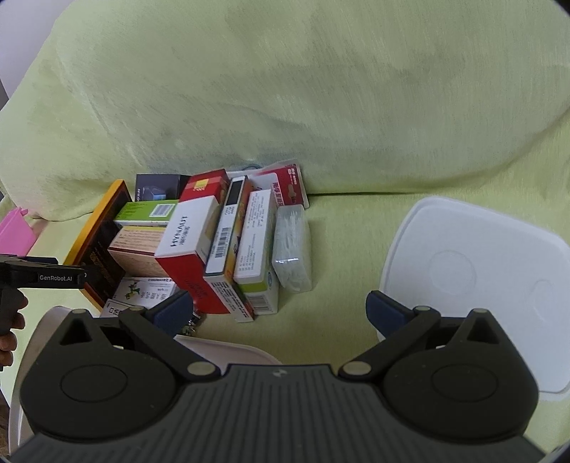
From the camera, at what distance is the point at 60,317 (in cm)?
17.6

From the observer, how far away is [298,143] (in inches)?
12.15

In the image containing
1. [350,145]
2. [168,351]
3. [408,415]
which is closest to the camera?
[408,415]

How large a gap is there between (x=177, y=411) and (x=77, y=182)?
0.669 meters

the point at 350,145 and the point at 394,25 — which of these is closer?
the point at 394,25

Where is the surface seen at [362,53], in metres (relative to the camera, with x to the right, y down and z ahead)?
(0.083, -0.173, 0.212)

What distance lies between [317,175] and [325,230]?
7.3 centimetres

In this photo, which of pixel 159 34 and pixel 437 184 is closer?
pixel 159 34

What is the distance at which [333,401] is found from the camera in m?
0.046

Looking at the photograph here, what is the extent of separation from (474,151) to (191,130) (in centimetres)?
37.1

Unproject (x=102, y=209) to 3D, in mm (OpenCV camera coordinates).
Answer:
(-241, -27, 308)

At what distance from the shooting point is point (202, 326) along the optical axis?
27.4cm

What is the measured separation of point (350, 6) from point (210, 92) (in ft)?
0.620

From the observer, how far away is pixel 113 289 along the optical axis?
1.057ft

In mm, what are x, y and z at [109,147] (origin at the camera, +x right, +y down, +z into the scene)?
(-314, -151, 407)

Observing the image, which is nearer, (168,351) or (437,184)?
(168,351)

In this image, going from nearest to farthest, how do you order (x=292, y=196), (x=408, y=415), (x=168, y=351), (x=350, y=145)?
(x=408, y=415)
(x=168, y=351)
(x=350, y=145)
(x=292, y=196)

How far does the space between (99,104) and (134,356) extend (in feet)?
1.489

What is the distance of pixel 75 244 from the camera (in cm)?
26.3

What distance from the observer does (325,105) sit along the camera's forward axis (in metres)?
0.264

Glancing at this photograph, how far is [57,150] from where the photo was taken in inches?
17.26

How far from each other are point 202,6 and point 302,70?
0.138 metres

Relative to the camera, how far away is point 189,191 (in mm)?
280
